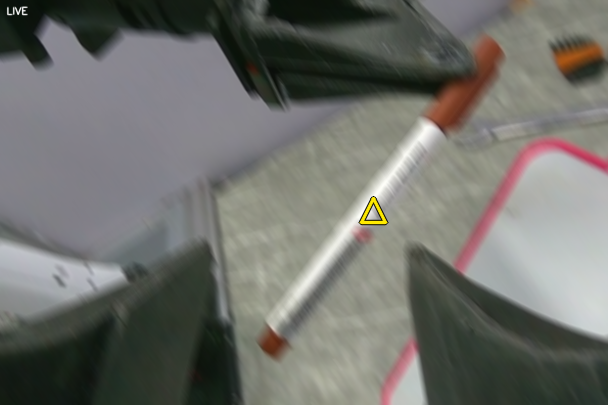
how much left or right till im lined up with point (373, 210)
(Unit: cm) About 2.3 cm right.
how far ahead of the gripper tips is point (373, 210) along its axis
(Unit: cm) Looks like 1.6 cm.
